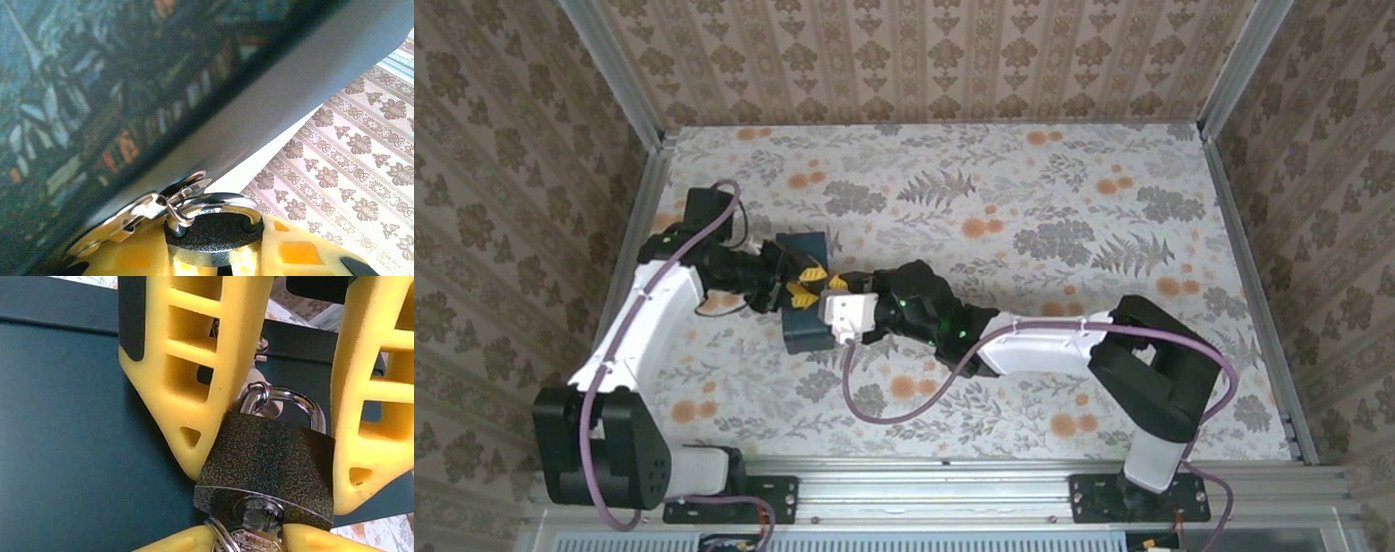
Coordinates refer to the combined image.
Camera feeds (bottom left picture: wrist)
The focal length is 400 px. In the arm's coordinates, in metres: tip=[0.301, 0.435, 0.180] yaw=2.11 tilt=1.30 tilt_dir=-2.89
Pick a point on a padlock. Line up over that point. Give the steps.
Padlock: pixel (266, 471)
Where the gripper would land: (250, 543)
Gap right in the picture ≈ -0.010 m (measured in the arm's xy plane; from this camera angle, the point appears right of the landing spot)
Gap up in the picture ≈ 0.009 m
Picture right, in the arm's axes = (cos(yaw), sin(yaw)) = (cos(2.11), sin(2.11)) = (-0.513, 0.858)
Picture up, in the arm's axes = (-sin(yaw), cos(yaw)) = (-0.858, -0.513)
Move = gap right · picture right + gap up · picture up = -0.010 · (-0.513, 0.858) + 0.009 · (-0.858, -0.513) = (-0.003, -0.013) m
Goal = tip + move = (0.301, 0.435) + (-0.003, -0.013) = (0.298, 0.422) m
Length of the move = √((-0.003)² + (-0.013)²) = 0.013 m
Lined up before moving (within 0.02 m)? 0.013 < 0.02, so yes
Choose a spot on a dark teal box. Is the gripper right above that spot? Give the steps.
Dark teal box: pixel (36, 452)
Where the gripper would land: (250, 543)
Gap right in the picture ≈ -0.046 m
Gap up in the picture ≈ 0.017 m
Picture right, in the arm's axes = (cos(yaw), sin(yaw)) = (cos(2.11), sin(2.11)) = (-0.513, 0.858)
Picture up, in the arm's axes = (-sin(yaw), cos(yaw)) = (-0.858, -0.513)
Move = gap right · picture right + gap up · picture up = -0.046 · (-0.513, 0.858) + 0.017 · (-0.858, -0.513) = (0.009, -0.048) m
Goal = tip + move = (0.301, 0.435) + (0.009, -0.048) = (0.310, 0.387) m
Length of the move = √(0.009² + (-0.048)²) = 0.049 m
Lined up (within 0.02 m)? 0.049 ≥ 0.02, so no
